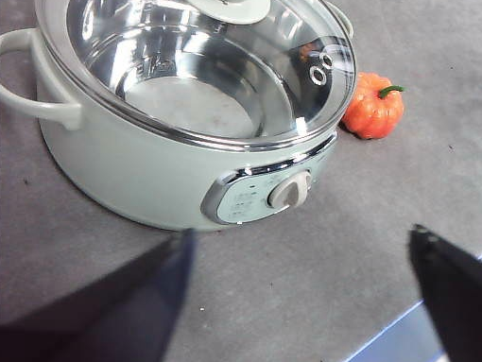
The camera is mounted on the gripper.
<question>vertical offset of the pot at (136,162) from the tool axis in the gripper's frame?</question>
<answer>down 3.3 cm</answer>
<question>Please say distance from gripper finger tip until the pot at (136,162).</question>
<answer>18.8 cm</answer>
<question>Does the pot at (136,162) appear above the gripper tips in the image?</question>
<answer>yes</answer>
